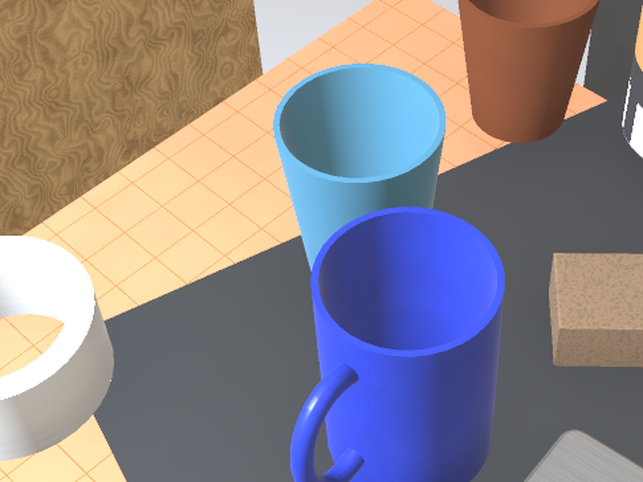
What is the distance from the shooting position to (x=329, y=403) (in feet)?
1.554

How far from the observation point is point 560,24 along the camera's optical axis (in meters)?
0.619

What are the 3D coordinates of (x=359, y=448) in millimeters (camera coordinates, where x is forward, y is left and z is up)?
(526, -17, -90)

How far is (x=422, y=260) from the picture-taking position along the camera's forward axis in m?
0.534

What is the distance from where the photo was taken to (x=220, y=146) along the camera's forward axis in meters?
0.711

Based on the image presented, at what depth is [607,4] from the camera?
1.032 m

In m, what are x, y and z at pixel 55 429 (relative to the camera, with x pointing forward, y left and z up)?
(0.574, 0.125, -0.089)

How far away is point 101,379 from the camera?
59.0cm

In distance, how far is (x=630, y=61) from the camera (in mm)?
1051

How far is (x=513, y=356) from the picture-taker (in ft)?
1.964

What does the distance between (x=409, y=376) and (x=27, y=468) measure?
0.208 meters

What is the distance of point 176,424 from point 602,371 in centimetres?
20.8

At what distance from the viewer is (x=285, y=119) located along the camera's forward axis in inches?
22.22

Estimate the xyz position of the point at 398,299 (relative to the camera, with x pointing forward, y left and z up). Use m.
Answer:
(0.556, -0.035, -0.027)
